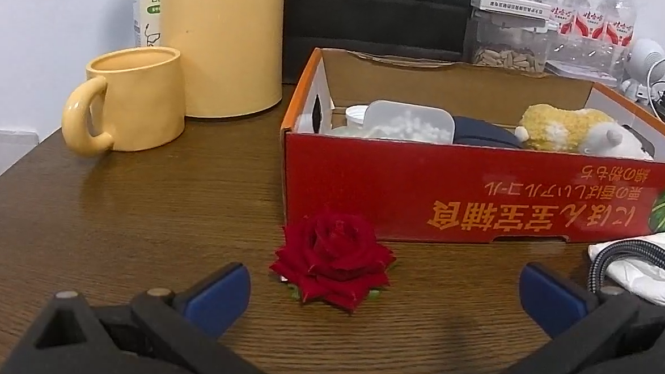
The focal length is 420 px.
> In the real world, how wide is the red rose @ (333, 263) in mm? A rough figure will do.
~57 mm.
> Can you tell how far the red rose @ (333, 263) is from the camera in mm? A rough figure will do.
~200 mm.
